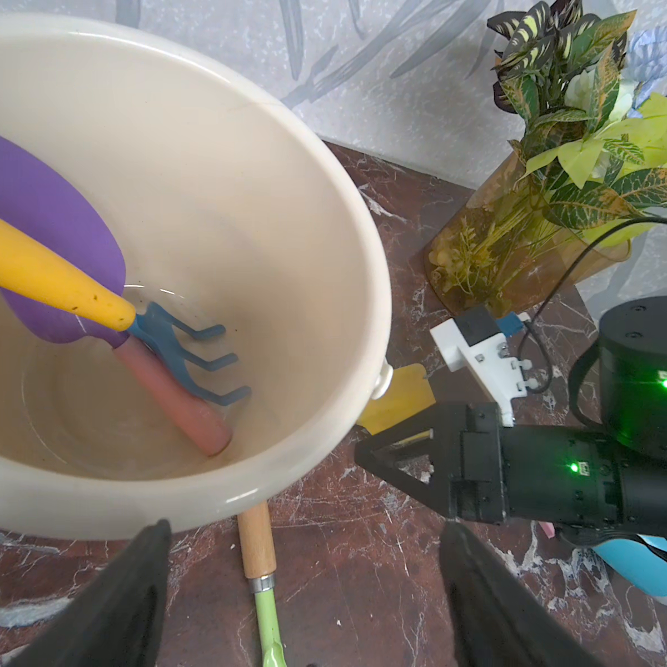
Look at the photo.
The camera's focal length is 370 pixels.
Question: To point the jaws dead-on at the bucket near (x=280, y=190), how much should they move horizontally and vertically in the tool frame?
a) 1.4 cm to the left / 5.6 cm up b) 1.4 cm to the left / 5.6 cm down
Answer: a) 1.4 cm to the left / 5.6 cm up

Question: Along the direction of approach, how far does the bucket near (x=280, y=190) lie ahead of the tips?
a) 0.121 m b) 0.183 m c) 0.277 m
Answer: b) 0.183 m

